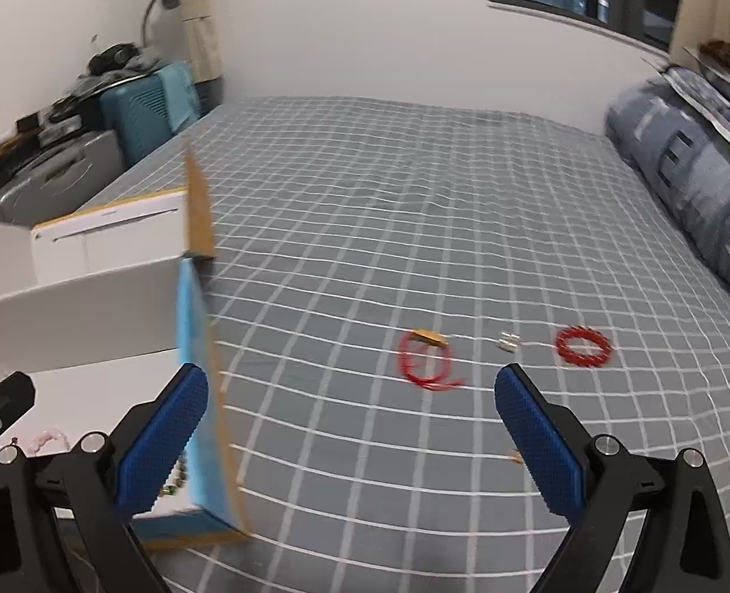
Question: camera to pixel 321,108 distance pls
Answer: Pixel 321,108 sits about 103.1cm away.

Question: Give me the depth of pixel 512,23.
Answer: That's 81.3cm.

Question: Guess how far pixel 417,87 is from the lens.
Answer: I'd say 103.5cm.

Question: Please determine how far apart pixel 417,87 and pixel 438,531 are.
Answer: That's roughly 119.3cm.

